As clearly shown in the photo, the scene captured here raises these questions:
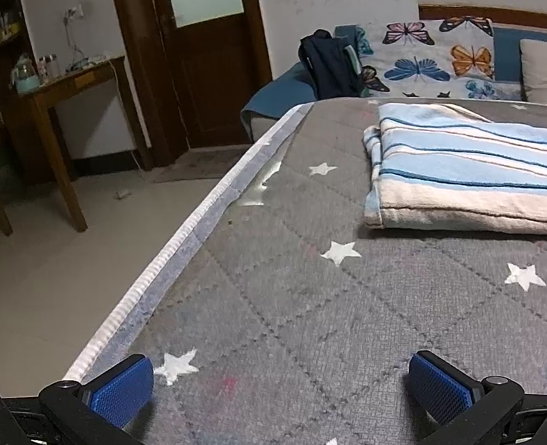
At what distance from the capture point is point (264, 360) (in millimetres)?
173

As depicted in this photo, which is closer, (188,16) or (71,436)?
(71,436)

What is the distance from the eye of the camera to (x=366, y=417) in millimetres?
138

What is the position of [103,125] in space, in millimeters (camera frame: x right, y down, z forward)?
(-1124, -667, 2468)

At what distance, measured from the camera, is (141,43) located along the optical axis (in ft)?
7.16

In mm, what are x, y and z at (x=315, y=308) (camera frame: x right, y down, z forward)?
(21, 43, 197)

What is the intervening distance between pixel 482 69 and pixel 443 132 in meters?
1.47

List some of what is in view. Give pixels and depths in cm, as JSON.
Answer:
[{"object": "striped cloth", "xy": [534, 174], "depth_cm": 24.0}, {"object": "desk", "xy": [337, 319], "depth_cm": 18.8}]

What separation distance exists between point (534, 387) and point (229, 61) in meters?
2.42

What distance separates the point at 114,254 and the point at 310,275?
161.5 centimetres

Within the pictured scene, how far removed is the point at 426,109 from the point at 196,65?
7.497 feet

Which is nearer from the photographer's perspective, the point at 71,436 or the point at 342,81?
the point at 71,436

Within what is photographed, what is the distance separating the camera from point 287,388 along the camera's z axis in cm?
15.7

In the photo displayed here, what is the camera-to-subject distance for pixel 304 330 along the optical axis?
0.607ft

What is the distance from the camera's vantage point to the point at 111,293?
1422 millimetres

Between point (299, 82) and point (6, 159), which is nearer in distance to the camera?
point (299, 82)

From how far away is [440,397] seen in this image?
11.0 cm

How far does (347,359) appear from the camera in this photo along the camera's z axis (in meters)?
0.17
